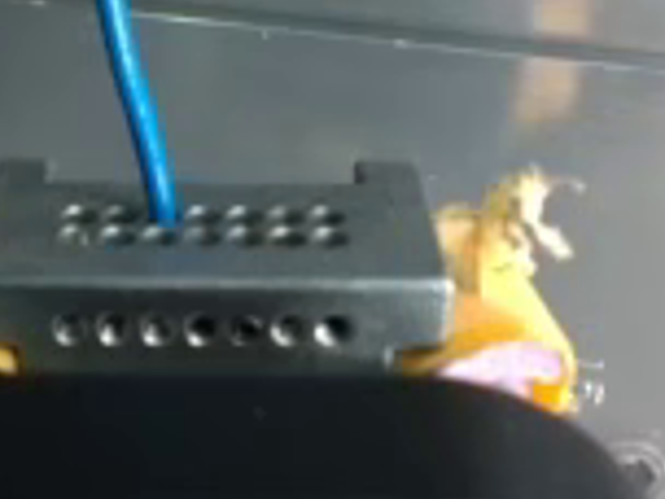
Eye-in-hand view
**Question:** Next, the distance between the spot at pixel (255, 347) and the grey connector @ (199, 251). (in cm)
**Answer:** 1.0 cm

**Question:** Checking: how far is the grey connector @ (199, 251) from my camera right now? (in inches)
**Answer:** 4.5 in

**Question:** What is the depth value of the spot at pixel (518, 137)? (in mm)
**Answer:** 209 mm

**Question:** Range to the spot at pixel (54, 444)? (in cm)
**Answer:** 8.1 cm

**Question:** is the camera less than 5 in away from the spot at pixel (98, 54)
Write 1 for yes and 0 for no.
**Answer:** 0

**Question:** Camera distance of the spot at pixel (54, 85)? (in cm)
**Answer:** 21.9 cm

